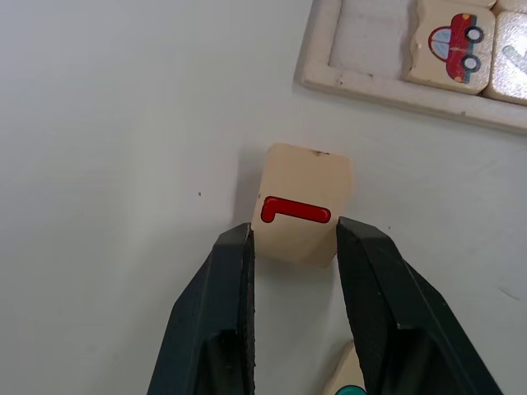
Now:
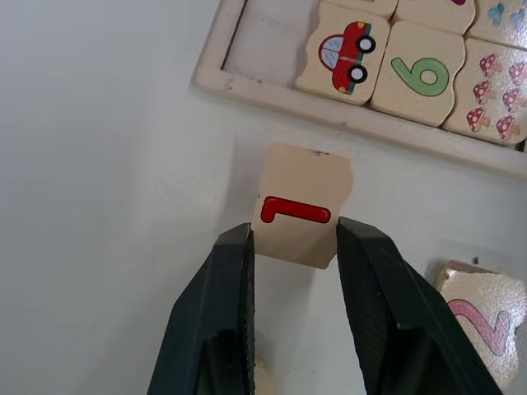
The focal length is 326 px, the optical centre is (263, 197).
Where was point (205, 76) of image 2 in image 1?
[312, 73]
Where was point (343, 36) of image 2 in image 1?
[451, 28]
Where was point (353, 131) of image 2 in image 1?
[472, 121]
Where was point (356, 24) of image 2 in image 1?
[462, 15]
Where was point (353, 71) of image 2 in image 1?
[466, 60]
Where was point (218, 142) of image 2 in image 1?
[333, 139]
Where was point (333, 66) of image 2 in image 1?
[445, 57]
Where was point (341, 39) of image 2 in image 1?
[448, 30]
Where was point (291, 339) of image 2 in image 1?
hidden
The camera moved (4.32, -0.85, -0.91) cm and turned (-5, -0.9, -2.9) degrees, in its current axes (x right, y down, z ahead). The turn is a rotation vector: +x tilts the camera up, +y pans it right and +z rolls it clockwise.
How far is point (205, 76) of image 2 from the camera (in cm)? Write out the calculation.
In image 1: (312, 73)
Lens distortion: small
With the camera's turn undone = (312, 73) rotated by (5, 0.9, 2.9) degrees = (326, 42)
Shift in x = 326 − 205 = 121 px
Pixels from centre = 326 − 263 = 63 px
Depth = (focal length × move right − pixels from centre × move ahead) / shift = (326 × 4.32 − 63 × (-0.91)) / 121 = (1408.32 − (-57.33)) / 121 = 1465.65 / 121 = 12.1 cm
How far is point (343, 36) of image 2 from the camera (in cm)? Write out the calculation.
In image 1: (451, 28)
Lens distortion: small
With the camera's turn undone = (451, 28) rotated by (5, 0.9, 2.9) degrees = (477, -1)
Shift in x = 477 − 343 = 134 px
Pixels from centre = 477 − 263 = 214 px
Depth = (focal length × move right − pixels from centre × move ahead) / shift = (326 × 4.32 − 214 × (-0.91)) / 134 = (1408.32 − (-194.74)) / 134 = 1603.06 / 134 = 12.0 cm
